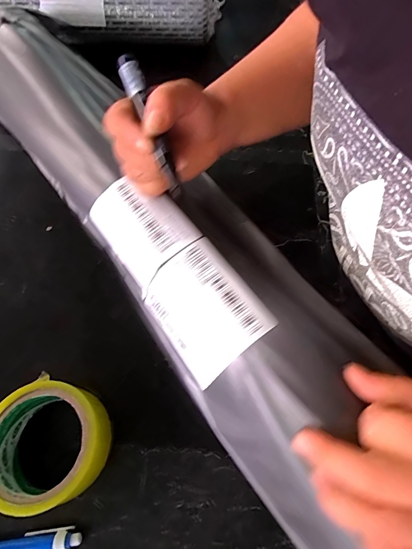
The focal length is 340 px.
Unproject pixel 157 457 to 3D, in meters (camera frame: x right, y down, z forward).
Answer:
(-0.043, 0.164, 0.316)

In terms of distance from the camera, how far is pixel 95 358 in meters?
0.36

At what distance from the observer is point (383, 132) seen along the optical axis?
0.620 ft

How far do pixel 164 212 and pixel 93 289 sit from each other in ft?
0.47

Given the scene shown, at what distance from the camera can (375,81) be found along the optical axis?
0.621 feet

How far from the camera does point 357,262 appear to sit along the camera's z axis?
297 mm

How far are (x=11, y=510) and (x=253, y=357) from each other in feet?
0.71

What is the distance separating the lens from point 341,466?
0.678 ft

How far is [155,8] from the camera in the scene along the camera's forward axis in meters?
0.51

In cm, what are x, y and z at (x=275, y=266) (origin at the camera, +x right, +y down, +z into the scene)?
(6.8, -1.0, 33.3)

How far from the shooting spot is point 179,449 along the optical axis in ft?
1.04

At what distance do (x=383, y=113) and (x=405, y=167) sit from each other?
34mm

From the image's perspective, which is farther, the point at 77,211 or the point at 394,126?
the point at 77,211

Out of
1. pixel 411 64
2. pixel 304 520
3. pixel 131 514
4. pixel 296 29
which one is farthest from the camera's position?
pixel 296 29

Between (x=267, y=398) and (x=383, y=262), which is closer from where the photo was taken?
(x=383, y=262)

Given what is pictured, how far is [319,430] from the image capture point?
23.1 cm

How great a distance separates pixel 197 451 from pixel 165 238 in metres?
0.19

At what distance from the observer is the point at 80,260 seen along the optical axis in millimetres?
408

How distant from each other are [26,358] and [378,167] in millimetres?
365

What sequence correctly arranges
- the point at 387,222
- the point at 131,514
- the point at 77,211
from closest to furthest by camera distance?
the point at 387,222 < the point at 131,514 < the point at 77,211

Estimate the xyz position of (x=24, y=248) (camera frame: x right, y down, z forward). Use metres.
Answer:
(-0.219, -0.034, 0.418)

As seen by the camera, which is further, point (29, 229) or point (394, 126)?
point (29, 229)

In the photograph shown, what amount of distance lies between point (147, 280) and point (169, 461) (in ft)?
0.54
